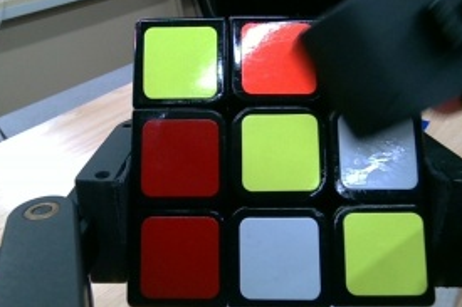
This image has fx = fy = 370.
> Would a 10 centimetres slot accommodate the colour cube at (278, 207) widthwise? (Y/N)
Y.
